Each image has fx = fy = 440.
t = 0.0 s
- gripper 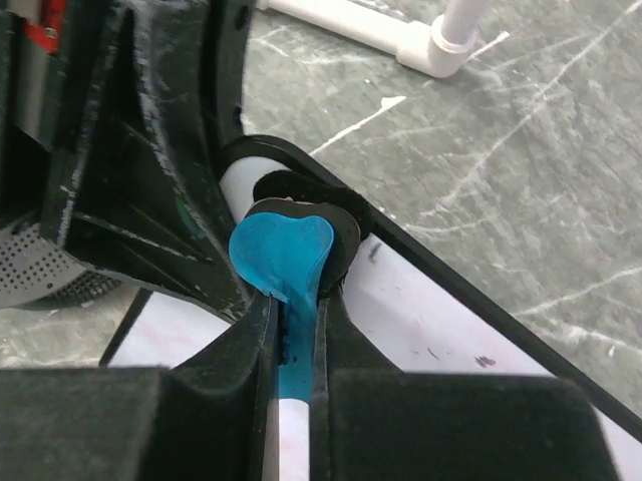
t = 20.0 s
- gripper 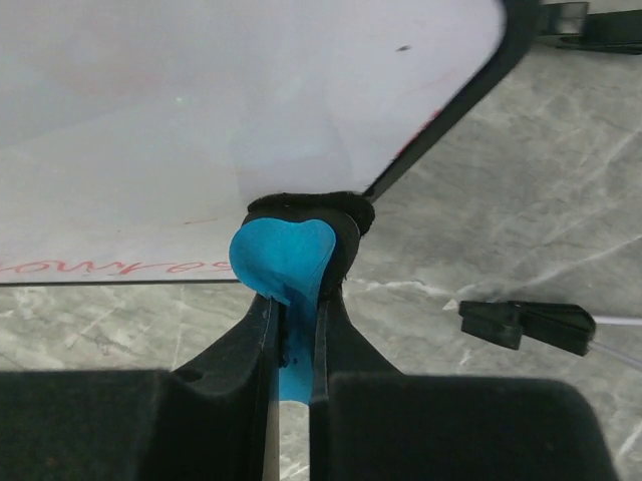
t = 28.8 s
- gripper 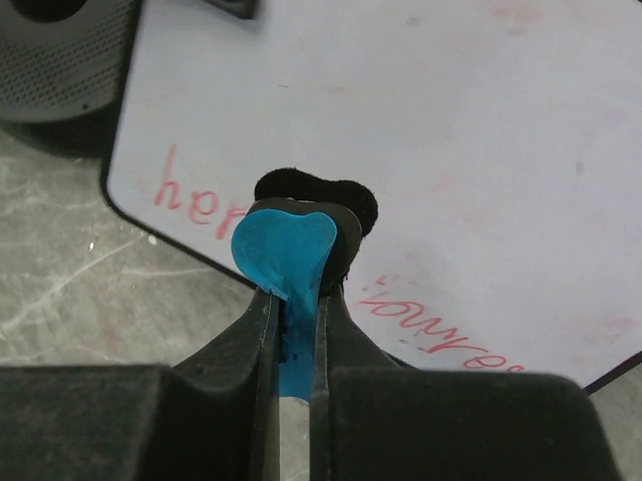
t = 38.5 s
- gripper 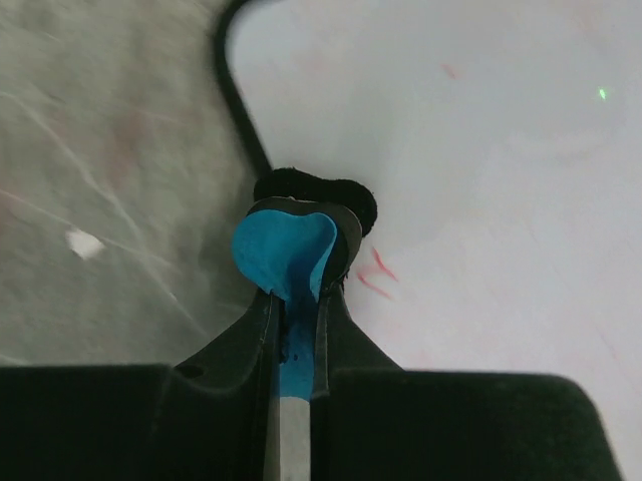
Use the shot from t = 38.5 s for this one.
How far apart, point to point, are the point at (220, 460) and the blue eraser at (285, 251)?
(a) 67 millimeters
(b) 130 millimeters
a
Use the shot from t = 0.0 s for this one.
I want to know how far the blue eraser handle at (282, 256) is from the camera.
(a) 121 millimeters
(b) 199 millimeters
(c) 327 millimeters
a
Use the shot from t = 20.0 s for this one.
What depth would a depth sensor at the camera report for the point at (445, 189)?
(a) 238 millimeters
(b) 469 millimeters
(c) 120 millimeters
a
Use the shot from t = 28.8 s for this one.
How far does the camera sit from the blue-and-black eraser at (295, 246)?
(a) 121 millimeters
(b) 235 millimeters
a
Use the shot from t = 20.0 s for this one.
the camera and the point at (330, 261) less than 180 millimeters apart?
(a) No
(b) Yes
b
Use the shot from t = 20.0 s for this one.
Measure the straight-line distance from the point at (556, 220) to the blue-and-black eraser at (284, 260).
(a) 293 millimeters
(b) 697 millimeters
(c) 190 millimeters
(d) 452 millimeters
c
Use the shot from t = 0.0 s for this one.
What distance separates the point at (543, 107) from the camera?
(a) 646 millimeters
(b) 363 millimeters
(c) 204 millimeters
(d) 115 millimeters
b
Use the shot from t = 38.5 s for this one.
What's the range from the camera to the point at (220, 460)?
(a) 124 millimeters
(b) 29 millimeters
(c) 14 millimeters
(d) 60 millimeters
d
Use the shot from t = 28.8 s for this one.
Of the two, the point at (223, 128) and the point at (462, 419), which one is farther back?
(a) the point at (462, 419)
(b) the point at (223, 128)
b
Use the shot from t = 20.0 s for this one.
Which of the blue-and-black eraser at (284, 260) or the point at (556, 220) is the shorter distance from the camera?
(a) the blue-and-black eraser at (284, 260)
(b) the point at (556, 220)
a
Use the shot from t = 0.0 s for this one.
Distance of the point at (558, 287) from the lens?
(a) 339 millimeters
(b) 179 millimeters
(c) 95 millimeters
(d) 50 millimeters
a
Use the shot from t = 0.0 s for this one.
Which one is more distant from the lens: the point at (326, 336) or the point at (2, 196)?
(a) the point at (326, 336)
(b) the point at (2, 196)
b
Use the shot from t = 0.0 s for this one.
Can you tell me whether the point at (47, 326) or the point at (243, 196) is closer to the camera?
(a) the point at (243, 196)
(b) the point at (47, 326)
a
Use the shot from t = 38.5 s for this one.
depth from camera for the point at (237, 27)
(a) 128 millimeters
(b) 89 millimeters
a
